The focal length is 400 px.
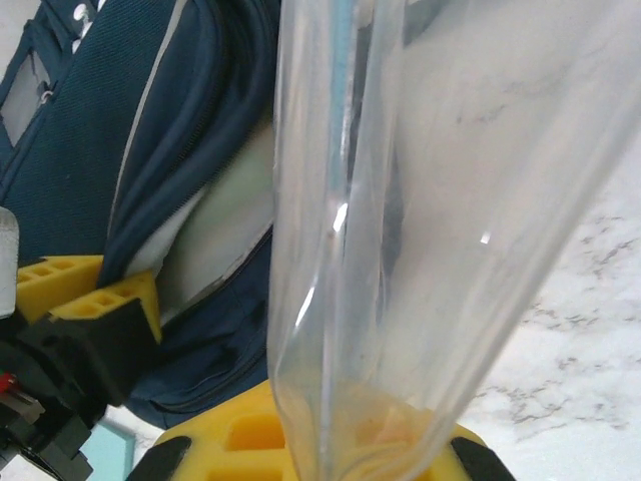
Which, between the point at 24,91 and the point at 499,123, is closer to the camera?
the point at 499,123

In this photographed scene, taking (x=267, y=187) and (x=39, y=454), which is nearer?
(x=39, y=454)

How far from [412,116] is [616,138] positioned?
0.095m

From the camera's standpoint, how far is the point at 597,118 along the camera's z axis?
186mm

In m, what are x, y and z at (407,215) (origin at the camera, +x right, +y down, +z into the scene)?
(0.047, -0.015, 0.215)

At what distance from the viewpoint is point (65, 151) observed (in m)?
0.260

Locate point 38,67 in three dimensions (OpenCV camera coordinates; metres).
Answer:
(-0.246, -0.153, 0.342)

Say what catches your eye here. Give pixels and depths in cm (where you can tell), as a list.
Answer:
- clear plastic pouch (421, 201)
- bag (150, 120): 19.6 cm

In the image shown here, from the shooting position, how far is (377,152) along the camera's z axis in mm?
214

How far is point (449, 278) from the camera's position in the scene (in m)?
0.214

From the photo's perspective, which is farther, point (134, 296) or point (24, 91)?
point (24, 91)

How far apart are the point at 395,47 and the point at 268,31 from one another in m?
0.067

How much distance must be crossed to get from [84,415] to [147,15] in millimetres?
219

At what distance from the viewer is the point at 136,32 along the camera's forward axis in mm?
234

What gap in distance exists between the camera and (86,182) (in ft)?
0.844

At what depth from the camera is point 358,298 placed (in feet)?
0.724

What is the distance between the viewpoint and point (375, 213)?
216 mm

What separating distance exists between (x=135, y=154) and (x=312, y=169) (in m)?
0.091
